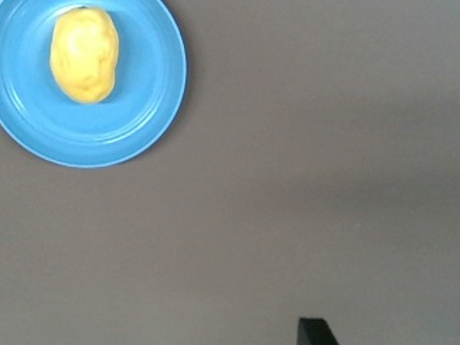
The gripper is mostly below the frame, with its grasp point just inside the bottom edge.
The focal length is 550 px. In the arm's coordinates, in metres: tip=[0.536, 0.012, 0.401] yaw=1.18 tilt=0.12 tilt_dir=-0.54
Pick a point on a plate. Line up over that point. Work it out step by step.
Plate: at (146, 85)
Spot straight below the gripper: (169, 99)
Gap right in the picture ≈ -0.023 m
Gap up in the picture ≈ 0.013 m
Picture right, in the arm's axes = (cos(yaw), sin(yaw)) = (cos(1.18), sin(1.18)) = (0.381, 0.925)
Picture up, in the arm's axes = (-sin(yaw), cos(yaw)) = (-0.925, 0.381)
Move = gap right × picture right + gap up × picture up = -0.023 × (0.381, 0.925) + 0.013 × (-0.925, 0.381) = (-0.021, -0.016) m
Target = tip + move = (0.536, 0.012) + (-0.021, -0.016) = (0.515, -0.004) m
Length of the move = √((-0.021)² + (-0.016)²) = 0.026 m
Already lined up (within 0.02 m)? 0.026 ≥ 0.02, so no
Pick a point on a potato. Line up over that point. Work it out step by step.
Potato: at (87, 55)
Spot straight below the gripper: (169, 99)
Gap right in the picture ≈ -0.073 m
Gap up in the picture ≈ 0.048 m
Picture right, in the arm's axes = (cos(yaw), sin(yaw)) = (cos(1.18), sin(1.18)) = (0.381, 0.925)
Picture up, in the arm's axes = (-sin(yaw), cos(yaw)) = (-0.925, 0.381)
Move = gap right × picture right + gap up × picture up = -0.073 × (0.381, 0.925) + 0.048 × (-0.925, 0.381) = (-0.072, -0.049) m
Target = tip + move = (0.536, 0.012) + (-0.072, -0.049) = (0.464, -0.037) m
Length of the move = √((-0.072)² + (-0.049)²) = 0.087 m
Already lined up (within 0.02 m)? 0.087 ≥ 0.02, so no
